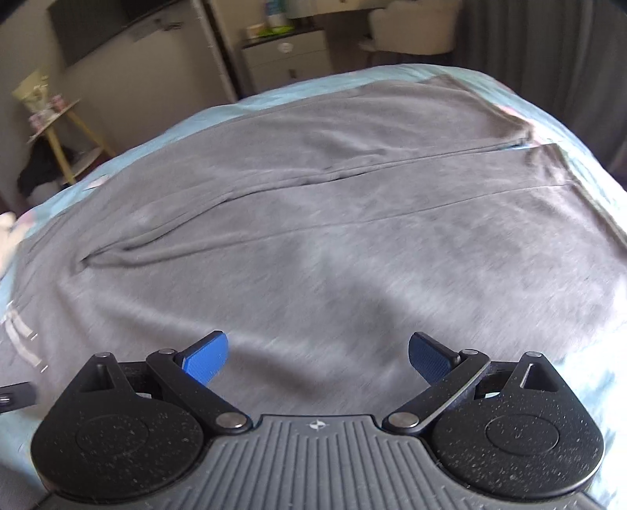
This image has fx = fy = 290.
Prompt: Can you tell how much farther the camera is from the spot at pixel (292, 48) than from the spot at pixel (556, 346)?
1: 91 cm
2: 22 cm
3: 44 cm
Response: 1

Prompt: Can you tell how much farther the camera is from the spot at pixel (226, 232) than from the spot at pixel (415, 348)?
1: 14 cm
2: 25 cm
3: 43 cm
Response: 1

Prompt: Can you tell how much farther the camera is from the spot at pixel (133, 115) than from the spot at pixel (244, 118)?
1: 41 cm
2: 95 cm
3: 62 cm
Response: 2

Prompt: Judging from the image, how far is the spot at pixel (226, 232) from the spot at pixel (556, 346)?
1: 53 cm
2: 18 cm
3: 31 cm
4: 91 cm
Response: 3

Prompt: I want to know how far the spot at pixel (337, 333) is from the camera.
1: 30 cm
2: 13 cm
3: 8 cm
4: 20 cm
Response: 4

